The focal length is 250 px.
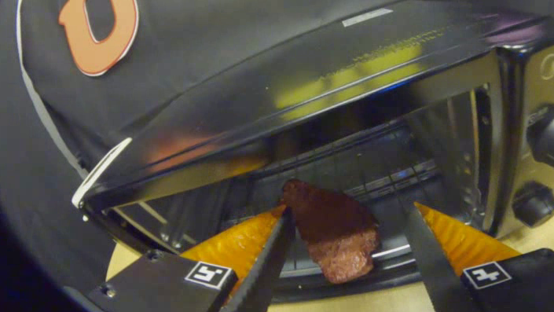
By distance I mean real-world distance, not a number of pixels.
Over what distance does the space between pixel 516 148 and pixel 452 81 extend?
0.169 ft

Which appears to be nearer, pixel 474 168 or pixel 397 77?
pixel 397 77

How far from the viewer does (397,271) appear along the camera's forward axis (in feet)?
0.518

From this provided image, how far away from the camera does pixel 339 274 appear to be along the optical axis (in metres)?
0.152

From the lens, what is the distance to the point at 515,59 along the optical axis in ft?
0.157

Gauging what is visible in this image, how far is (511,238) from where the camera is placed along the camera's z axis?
0.443 ft

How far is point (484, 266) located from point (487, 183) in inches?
2.45

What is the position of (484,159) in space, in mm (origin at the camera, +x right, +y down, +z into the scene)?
(98, 7, 93)

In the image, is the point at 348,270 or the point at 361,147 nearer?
the point at 348,270

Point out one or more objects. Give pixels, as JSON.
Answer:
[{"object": "black toaster oven", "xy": [394, 52]}]

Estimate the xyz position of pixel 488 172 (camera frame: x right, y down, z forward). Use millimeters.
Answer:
(101, 15, 94)

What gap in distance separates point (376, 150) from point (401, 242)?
5.19 inches

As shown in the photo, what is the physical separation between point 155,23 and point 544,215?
27.29 inches

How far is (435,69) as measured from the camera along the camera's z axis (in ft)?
0.206

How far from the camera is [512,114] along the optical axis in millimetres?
62

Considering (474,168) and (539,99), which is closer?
(539,99)

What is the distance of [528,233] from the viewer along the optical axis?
0.124 meters

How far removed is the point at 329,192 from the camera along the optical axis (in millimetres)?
203
